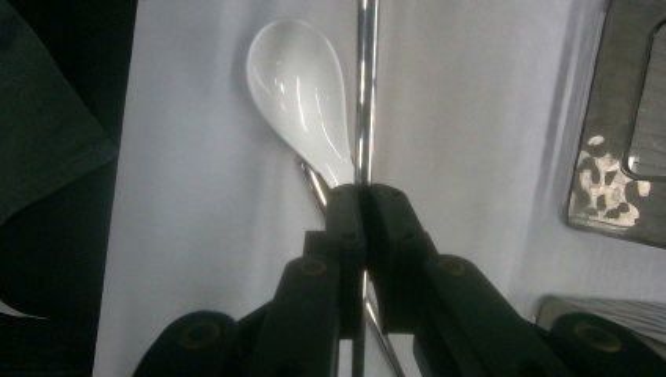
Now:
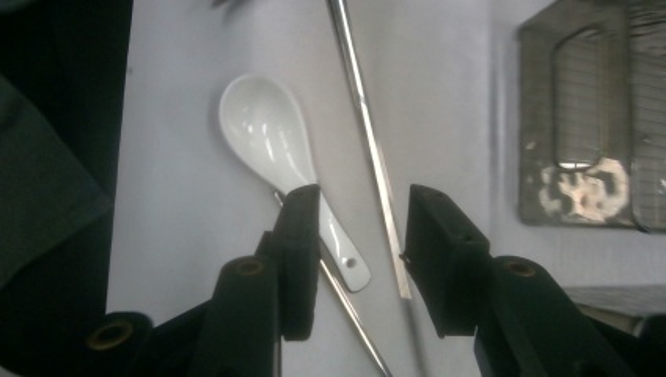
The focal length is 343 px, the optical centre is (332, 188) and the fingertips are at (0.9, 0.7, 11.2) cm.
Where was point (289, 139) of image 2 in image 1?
[326, 105]
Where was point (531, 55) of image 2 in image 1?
[618, 32]
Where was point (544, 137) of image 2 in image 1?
[614, 133]
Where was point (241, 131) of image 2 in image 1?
[270, 88]
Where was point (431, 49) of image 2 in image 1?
[501, 10]
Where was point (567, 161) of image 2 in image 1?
[639, 163]
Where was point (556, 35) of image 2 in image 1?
[662, 11]
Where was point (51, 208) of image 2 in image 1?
[49, 150]
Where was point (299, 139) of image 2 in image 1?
[336, 105]
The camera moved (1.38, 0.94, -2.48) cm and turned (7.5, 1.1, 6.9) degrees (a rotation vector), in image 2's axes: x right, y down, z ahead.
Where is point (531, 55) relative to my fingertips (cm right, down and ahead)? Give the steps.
Match in image 1: (618, 32)
Lens distortion: small
With the camera's turn undone = (618, 32) rotated by (-7.5, -1.1, -6.9) degrees = (576, 55)
Parallax in x = 576 - 531 = 45 px
Pixels from centre = 576 - 332 = 244 px
Depth = (focal length × move right - pixels from centre × move ahead) / parallax = (343 × 1.38 - 244 × (-2.48)) / 45 = (473.34 - (-605.12)) / 45 = 1078.46 / 45 = 24.0 cm
Right of the camera ≈ 14.1 cm
Down from the camera ≈ -9.4 cm
Offset = (right, down, depth) - fingertips = (14.1, -9.4, 24.0) - (0.9, 0.7, 11.2) = (13.2, -10.1, 12.8) cm
Between the fingers? no
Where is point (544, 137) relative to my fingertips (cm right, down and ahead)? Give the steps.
Match in image 1: (614, 133)
Lens distortion: small
With the camera's turn undone = (614, 133) rotated by (-7.5, -1.1, -6.9) degrees = (593, 147)
Parallax in x = 593 - 544 = 49 px
Pixels from centre = 593 - 332 = 261 px
Depth = (focal length × move right - pixels from centre × move ahead) / parallax = (343 × 1.38 - 261 × (-2.48)) / 49 = (473.34 - (-647.28)) / 49 = 1120.62 / 49 = 22.9 cm
Right of the camera ≈ 14.3 cm
Down from the camera ≈ -3.5 cm
Offset = (right, down, depth) - fingertips = (14.3, -3.5, 22.9) - (0.9, 0.7, 11.2) = (13.4, -4.2, 11.7) cm
Between the fingers? no
